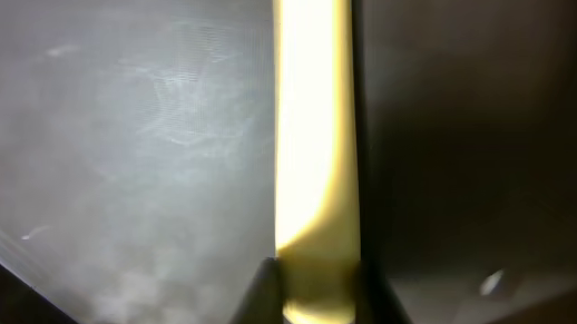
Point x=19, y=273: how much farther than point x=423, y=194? 40 millimetres
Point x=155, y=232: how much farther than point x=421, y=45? 36 millimetres
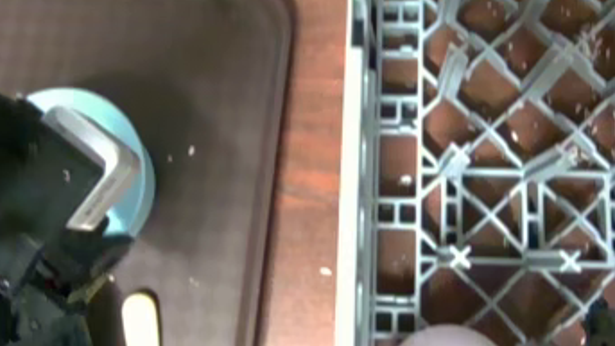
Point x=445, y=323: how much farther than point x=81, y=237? 71 millimetres
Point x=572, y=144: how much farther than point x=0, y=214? 112 millimetres
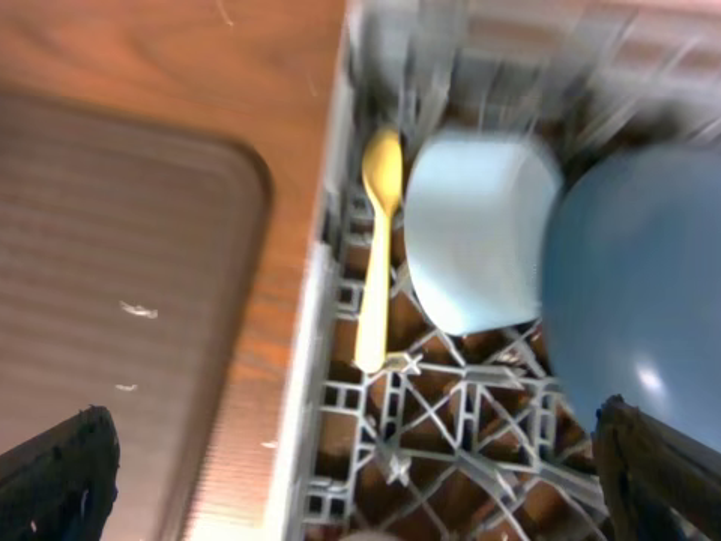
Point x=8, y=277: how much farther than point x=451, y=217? 91 millimetres
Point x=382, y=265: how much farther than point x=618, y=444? 236 millimetres
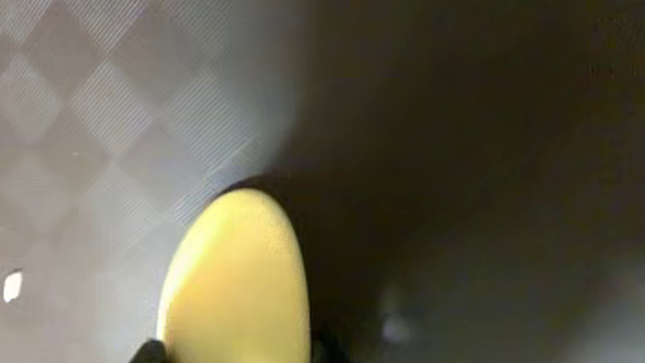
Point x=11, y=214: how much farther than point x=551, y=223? 24 millimetres
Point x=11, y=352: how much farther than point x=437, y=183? 35 millimetres
